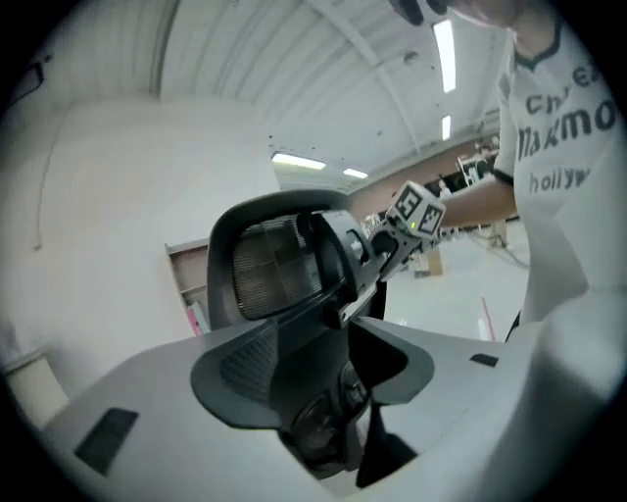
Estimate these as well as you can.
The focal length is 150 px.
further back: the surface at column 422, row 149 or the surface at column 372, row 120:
The surface at column 422, row 149
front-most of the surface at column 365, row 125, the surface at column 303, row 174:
The surface at column 365, row 125
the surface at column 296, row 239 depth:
0.20 m
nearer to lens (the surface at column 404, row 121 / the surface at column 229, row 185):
The surface at column 229, row 185
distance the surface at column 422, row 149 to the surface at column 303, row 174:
3.87 m
